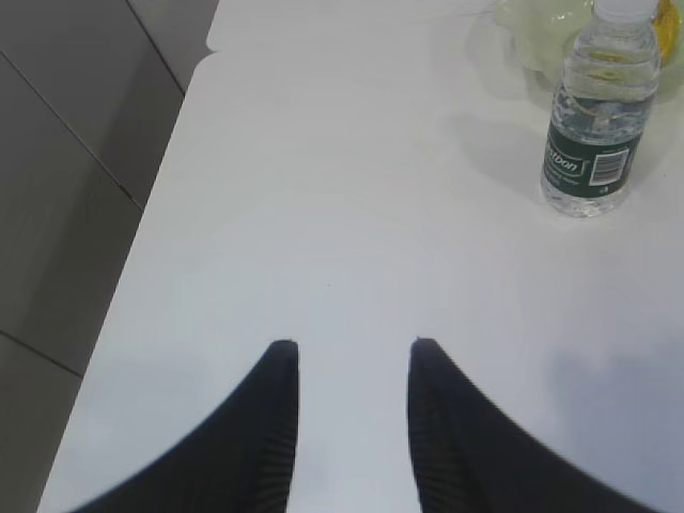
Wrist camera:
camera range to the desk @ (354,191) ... 46.8cm
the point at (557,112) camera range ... 35.0cm
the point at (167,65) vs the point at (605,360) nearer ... the point at (605,360)
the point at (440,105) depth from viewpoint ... 50.8cm
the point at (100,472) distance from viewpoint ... 37.3cm
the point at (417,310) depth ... 39.0cm
